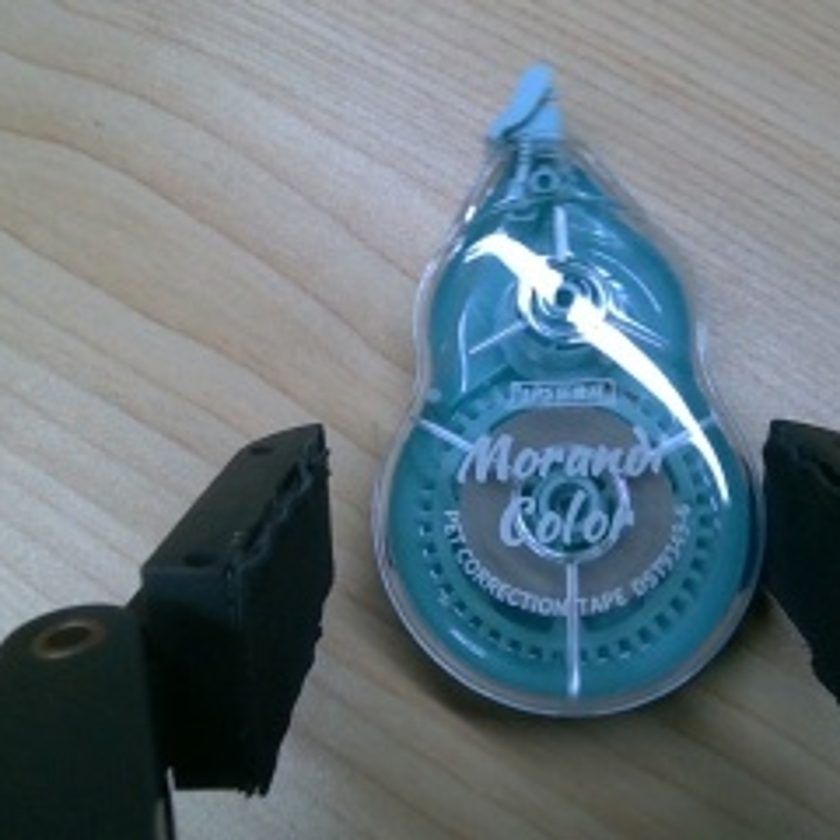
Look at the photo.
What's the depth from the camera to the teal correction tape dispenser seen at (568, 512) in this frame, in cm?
9.4 centimeters
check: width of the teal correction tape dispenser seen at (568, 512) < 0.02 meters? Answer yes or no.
no
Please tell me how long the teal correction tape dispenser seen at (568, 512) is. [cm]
6.7 centimeters
